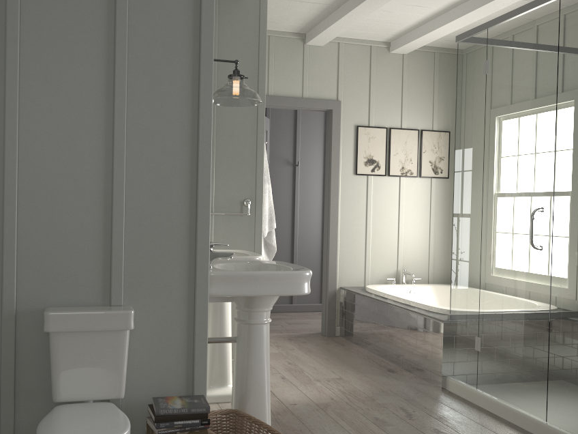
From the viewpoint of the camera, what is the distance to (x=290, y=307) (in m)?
6.90

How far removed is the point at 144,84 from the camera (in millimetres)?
2362

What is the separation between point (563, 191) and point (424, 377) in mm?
1730

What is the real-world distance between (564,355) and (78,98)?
2.66 m

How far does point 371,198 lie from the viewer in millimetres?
5774

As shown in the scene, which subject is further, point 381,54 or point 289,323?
point 289,323

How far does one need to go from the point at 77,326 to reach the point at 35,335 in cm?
21

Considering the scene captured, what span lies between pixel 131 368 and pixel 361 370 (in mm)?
2497

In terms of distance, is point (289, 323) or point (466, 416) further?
point (289, 323)

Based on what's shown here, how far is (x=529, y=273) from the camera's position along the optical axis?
11.3 ft

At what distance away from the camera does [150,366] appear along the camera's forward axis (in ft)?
7.85

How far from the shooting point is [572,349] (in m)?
3.14

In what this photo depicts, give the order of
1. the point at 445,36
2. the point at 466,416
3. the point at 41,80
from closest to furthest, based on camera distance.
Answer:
the point at 41,80, the point at 466,416, the point at 445,36

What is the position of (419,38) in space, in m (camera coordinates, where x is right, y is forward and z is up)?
(1.13, 5.34, 1.55)

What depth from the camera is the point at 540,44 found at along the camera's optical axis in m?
3.39

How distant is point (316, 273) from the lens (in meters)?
7.03

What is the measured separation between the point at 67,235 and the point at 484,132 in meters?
2.64

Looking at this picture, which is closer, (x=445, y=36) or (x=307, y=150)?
(x=445, y=36)

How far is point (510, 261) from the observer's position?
358 centimetres

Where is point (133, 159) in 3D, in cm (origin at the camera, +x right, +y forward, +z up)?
(-61, 235, 23)

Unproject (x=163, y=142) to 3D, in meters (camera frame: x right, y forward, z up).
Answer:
(-0.50, 2.39, 0.30)

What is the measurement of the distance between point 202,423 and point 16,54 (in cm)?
156

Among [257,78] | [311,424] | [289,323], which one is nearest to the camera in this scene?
[311,424]
